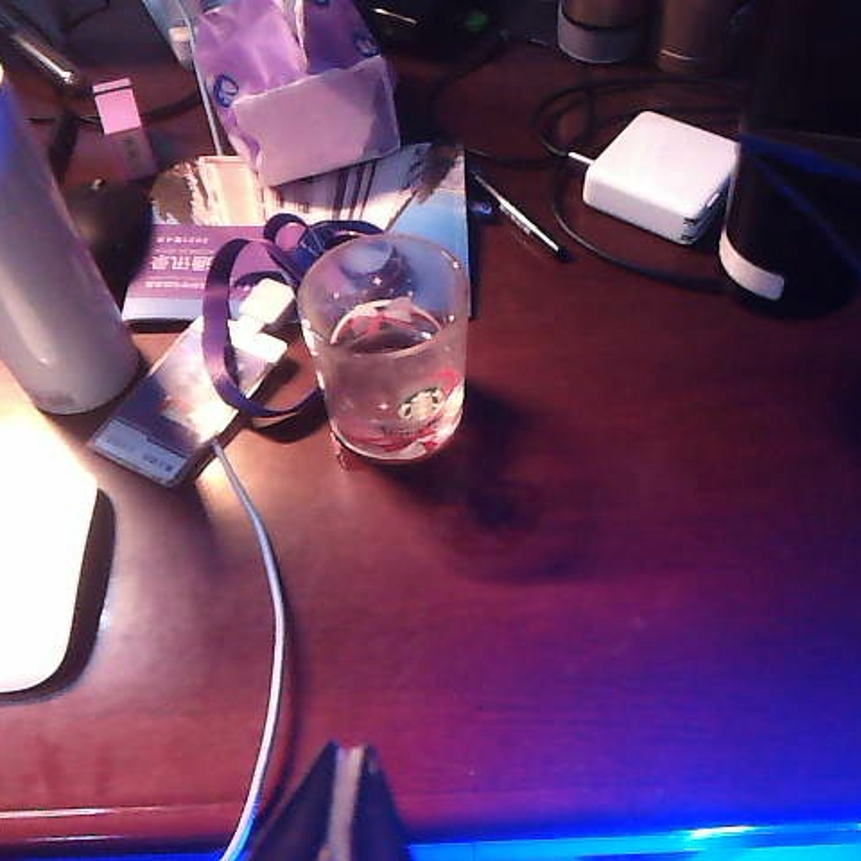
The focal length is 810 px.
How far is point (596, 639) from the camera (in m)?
0.369
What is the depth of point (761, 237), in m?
0.338
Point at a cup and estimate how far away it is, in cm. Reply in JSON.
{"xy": [384, 300], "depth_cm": 38.0}
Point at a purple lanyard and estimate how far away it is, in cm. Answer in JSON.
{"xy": [293, 260], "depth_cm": 48.8}
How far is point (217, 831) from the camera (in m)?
0.330
